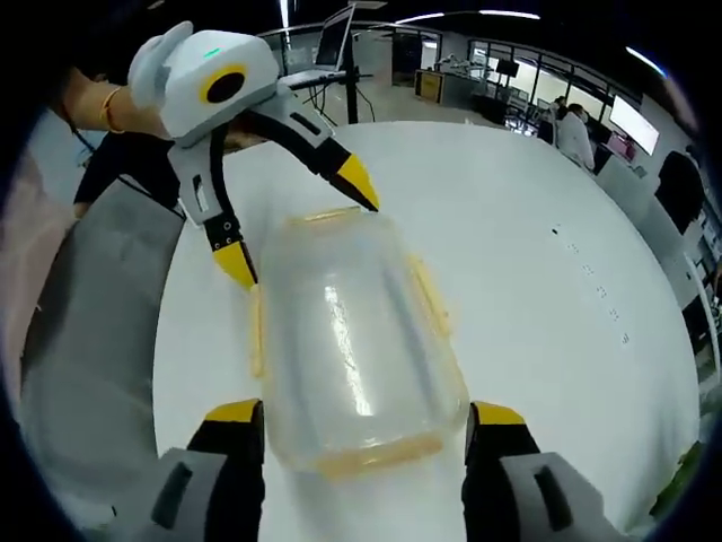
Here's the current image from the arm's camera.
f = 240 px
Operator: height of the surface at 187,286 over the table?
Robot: 0.0 in
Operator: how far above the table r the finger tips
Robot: 2.2 in
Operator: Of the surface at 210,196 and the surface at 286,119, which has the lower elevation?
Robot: the surface at 210,196
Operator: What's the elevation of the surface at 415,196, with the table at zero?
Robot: 0.0 in
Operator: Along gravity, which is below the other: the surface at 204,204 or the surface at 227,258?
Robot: the surface at 227,258
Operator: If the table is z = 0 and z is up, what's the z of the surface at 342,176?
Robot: 4.2 in
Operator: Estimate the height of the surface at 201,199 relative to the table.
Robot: 4.9 in
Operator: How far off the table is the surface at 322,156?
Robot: 4.7 in
